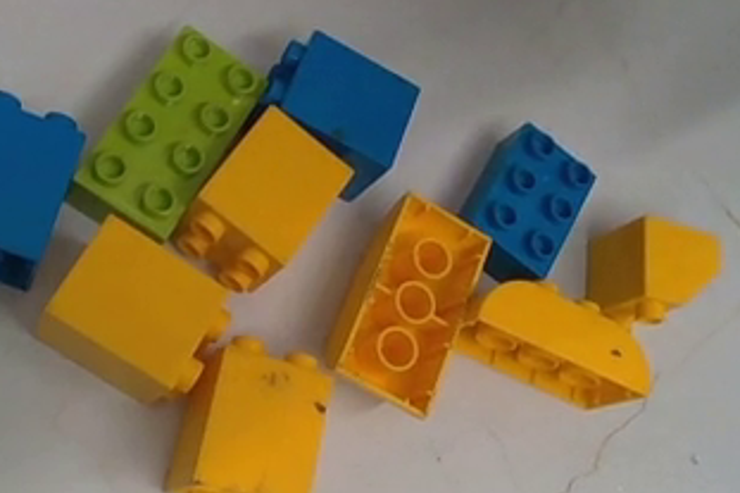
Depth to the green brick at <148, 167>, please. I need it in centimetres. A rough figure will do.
27 centimetres from the camera.
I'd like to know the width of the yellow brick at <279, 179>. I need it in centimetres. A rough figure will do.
Something like 3 centimetres.
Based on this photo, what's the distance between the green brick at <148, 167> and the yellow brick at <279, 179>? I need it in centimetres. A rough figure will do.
I get 4 centimetres.
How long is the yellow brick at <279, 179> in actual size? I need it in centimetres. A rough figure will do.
Somewhere around 5 centimetres.
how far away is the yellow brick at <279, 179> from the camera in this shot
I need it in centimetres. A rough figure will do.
It's 27 centimetres away.
